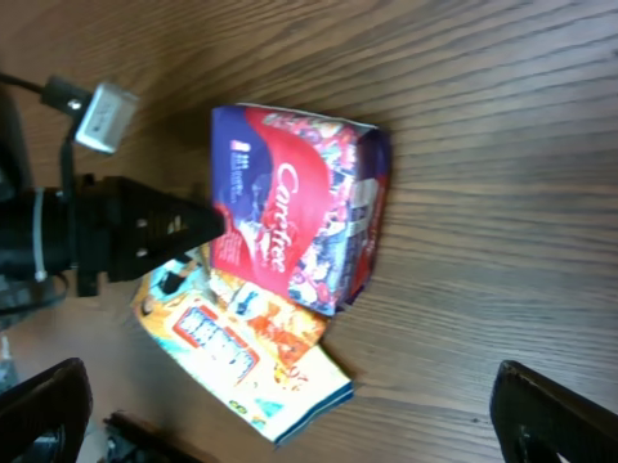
Query: Which object, point (27, 237) or point (10, 335), has more distance to the camera?
Result: point (10, 335)
Query: how far away is point (592, 215) from the camera in this shot
(Unit: cm) Leave out the unit.
Result: 23.4
Query: What's the distance from my viewpoint to point (388, 391) in cm? Leave out the unit.
Result: 34.2
Query: How far are point (592, 215) and point (397, 374) from each other in cm? Leave out the unit.
Result: 17.9
Query: Please tell me the depth of point (455, 184) as seen from the camera. (Unit: cm) Leave out the unit.
Result: 26.9
Query: I'm trying to tell which is farther from the camera, point (397, 374) or point (197, 163).
Result: point (197, 163)
